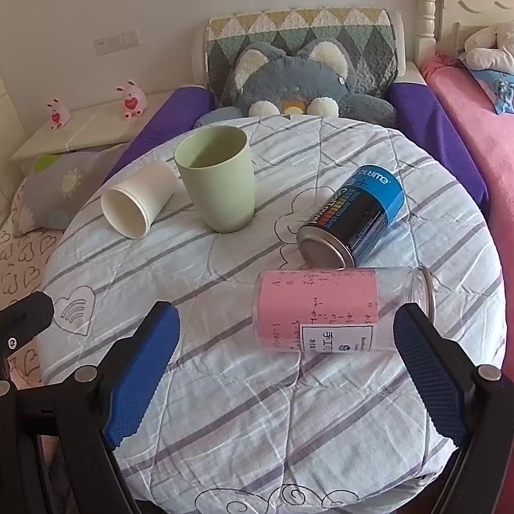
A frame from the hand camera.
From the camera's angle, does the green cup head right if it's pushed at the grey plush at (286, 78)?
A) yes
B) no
A
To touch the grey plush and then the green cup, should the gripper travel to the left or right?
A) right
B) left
B
